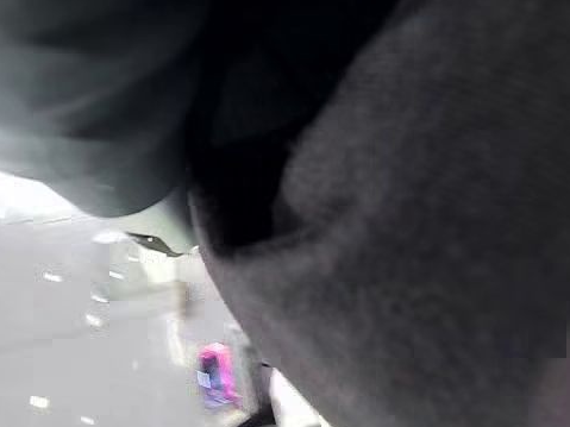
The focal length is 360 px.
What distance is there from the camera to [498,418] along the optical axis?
81mm

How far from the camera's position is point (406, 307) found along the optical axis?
9.1 centimetres

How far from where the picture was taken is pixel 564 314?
0.249 ft

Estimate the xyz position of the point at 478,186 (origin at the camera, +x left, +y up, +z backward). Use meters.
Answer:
(-0.044, 0.006, -0.087)

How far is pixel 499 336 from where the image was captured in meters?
0.080

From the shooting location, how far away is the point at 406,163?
9.5 cm

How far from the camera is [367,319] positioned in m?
0.098

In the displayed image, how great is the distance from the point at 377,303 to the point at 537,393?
3.5 cm

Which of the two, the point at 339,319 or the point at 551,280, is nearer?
the point at 551,280

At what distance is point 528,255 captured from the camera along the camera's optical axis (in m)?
0.080

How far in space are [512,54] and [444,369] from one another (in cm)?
7.4

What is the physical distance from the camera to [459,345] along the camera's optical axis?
8.4 cm

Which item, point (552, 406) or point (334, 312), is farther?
point (334, 312)

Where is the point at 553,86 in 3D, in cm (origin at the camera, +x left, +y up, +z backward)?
(-5.8, 2.8, -8.2)

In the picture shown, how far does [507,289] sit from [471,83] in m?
0.048
